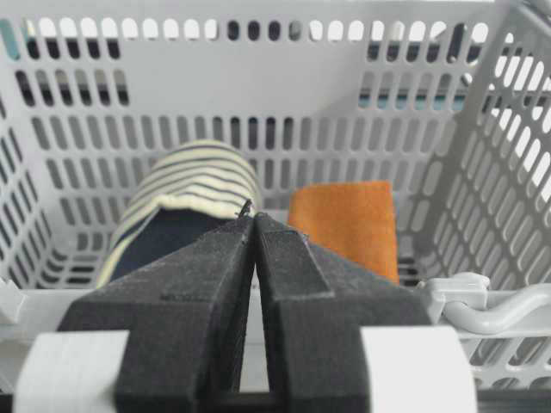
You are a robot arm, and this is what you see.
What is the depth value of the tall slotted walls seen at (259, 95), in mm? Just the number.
471
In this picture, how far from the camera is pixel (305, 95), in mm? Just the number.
471
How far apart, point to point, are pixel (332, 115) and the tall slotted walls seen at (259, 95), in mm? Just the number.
67
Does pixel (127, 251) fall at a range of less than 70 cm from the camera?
yes
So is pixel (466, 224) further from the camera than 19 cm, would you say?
yes
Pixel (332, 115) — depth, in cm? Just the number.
48.3
